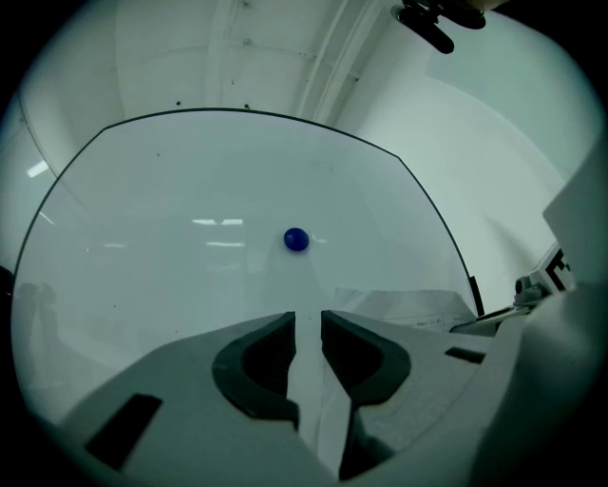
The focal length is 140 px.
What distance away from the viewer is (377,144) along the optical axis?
1.206m

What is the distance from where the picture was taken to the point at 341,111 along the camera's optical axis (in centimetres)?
170.4

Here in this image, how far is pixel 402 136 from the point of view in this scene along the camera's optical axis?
0.923m

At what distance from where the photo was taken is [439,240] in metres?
0.240

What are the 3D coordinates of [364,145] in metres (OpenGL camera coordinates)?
(0.166, 0.278, -0.344)

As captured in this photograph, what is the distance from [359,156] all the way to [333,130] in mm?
124

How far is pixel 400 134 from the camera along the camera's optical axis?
0.937 metres

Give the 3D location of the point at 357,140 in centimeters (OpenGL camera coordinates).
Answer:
(15.0, 29.5, -34.8)

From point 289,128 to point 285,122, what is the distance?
0.039 m

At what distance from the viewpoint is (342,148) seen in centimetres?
27.7

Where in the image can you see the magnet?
[296,239]

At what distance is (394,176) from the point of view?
305 millimetres

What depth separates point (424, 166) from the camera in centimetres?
79.9
